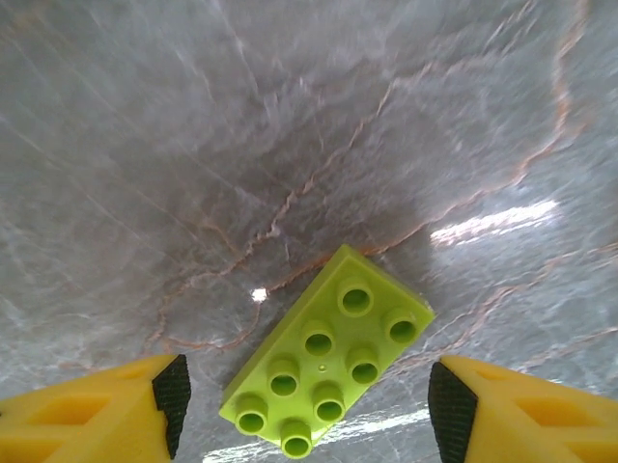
How far away from the viewer does the surface at column 329, row 65 sit, in centimeters? Return JSON.
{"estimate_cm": 9.2}
How far into the scene is the surface at column 422, row 260, counting from the camera, in centimeters? Return JSON.
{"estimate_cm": 10.9}
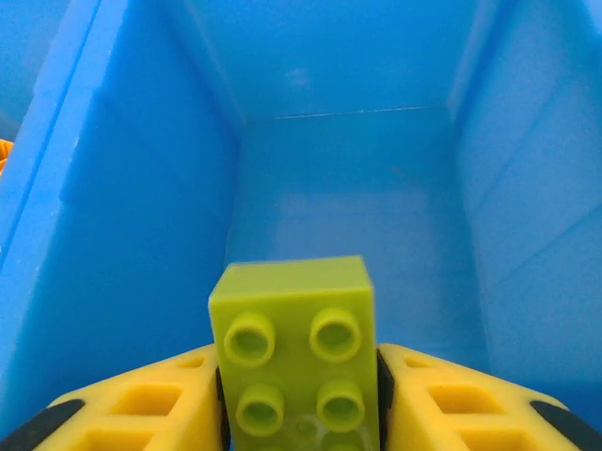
How far away from the viewer does the surface at column 363, row 121 sit, in centimeters? Return JSON.
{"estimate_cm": 21.7}
How far into the scene is the surface at column 529, row 242, counting from the camera, in centimeters? Return JSON.
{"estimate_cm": 12.3}
